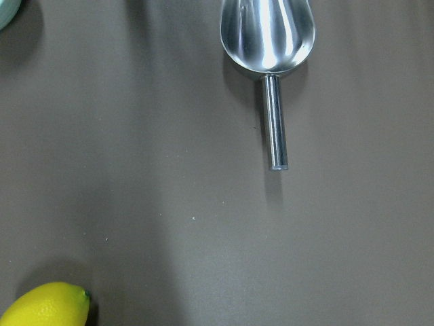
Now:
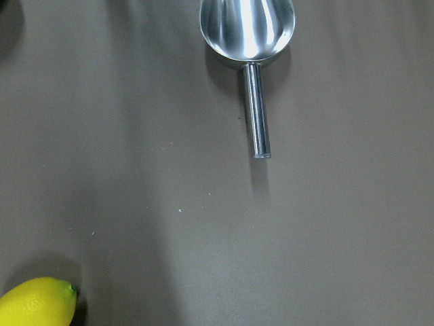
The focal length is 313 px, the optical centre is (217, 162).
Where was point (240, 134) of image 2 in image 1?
[255, 144]
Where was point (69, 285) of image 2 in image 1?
[83, 291]
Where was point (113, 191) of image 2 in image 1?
[127, 198]
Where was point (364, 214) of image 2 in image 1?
[376, 227]
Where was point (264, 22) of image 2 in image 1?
[283, 33]
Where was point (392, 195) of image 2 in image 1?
[405, 208]
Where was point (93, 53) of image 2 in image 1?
[111, 59]
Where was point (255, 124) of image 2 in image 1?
[273, 136]
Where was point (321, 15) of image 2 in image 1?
[338, 27]
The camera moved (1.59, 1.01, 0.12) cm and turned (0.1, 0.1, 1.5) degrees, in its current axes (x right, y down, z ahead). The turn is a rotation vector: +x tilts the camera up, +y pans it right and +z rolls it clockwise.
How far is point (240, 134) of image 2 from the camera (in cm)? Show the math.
Same point in image 1: (255, 144)
Lens distortion: small
Corrected for the turn = (255, 144) rotated by (-0.1, -0.1, -1.5) degrees = (254, 144)
Parallax in x = 254 - 240 = 14 px
Pixels from centre = 254 - 217 = 37 px
Depth = (focal length * move right - pixels from centre * move ahead) / parallax = (313 * 1.59 - 37 * 0.12) / 14 = (497.67 - 4.44) / 14 = 493.23 / 14 = 35.2 cm
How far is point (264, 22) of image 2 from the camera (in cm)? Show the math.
Same point in image 1: (283, 33)
Lens distortion: small
Corrected for the turn = (283, 33) rotated by (-0.1, -0.1, -1.5) degrees = (279, 32)
Parallax in x = 279 - 264 = 15 px
Pixels from centre = 279 - 217 = 62 px
Depth = (focal length * move right - pixels from centre * move ahead) / parallax = (313 * 1.59 - 62 * 0.12) / 15 = (497.67 - 7.44) / 15 = 490.23 / 15 = 32.7 cm
